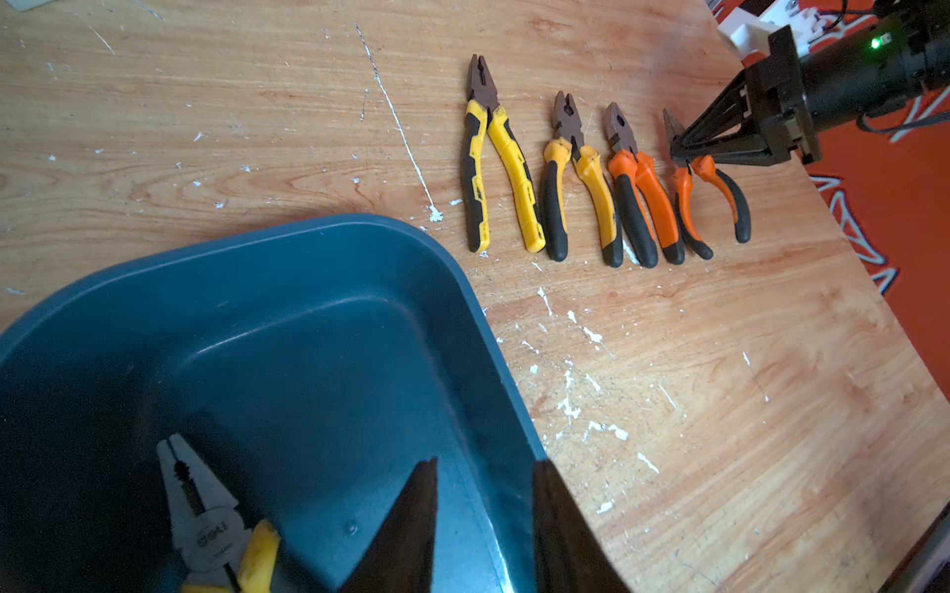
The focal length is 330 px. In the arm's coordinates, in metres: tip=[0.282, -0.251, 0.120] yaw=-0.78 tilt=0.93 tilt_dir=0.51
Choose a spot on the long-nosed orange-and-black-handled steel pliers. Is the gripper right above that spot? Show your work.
Long-nosed orange-and-black-handled steel pliers: pixel (704, 165)
Where the gripper would land: (416, 459)
Offset right in the picture ≈ 0.253 m
Offset up in the picture ≈ 0.233 m
Picture right, in the arm's axes = (cos(yaw), sin(yaw)) = (cos(-0.78), sin(-0.78)) = (0.711, -0.703)
Picture up, in the arm's axes = (-sin(yaw), cos(yaw)) = (0.703, 0.711)
Move = offset right * picture right + offset up * picture up = 0.253 * (0.711, -0.703) + 0.233 * (0.703, 0.711) = (0.344, -0.012) m
Target = tip + move = (0.282, -0.251) + (0.344, -0.012) = (0.626, -0.263) m
Length of the move = sqrt(0.344^2 + (-0.012)^2) = 0.344 m
Lined up (within 0.02 m)? 0.344 >= 0.02, so no
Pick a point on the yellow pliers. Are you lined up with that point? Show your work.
Yellow pliers: pixel (486, 116)
Where the gripper would land: (416, 459)
Offset right in the picture ≈ 0.037 m
Offset up in the picture ≈ 0.235 m
Picture right, in the arm's axes = (cos(yaw), sin(yaw)) = (cos(-0.78), sin(-0.78)) = (0.711, -0.703)
Picture up, in the arm's axes = (-sin(yaw), cos(yaw)) = (0.703, 0.711)
Move = offset right * picture right + offset up * picture up = 0.037 * (0.711, -0.703) + 0.235 * (0.703, 0.711) = (0.192, 0.141) m
Target = tip + move = (0.282, -0.251) + (0.192, 0.141) = (0.474, -0.110) m
Length of the move = sqrt(0.192^2 + 0.141^2) = 0.238 m
Lined up (within 0.02 m)? 0.238 >= 0.02, so no
